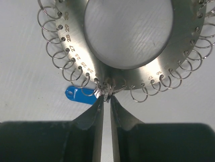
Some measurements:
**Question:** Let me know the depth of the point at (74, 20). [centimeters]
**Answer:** Roughly 12.7 cm.

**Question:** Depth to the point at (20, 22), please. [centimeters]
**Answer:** Estimated at 13.1 cm.

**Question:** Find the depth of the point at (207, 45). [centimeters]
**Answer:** Approximately 13.3 cm.

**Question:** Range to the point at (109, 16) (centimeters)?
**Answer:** Roughly 12.4 cm from the viewpoint.

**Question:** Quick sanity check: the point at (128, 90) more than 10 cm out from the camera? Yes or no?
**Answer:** yes

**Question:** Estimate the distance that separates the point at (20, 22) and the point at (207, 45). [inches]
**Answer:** roughly 7.5 in

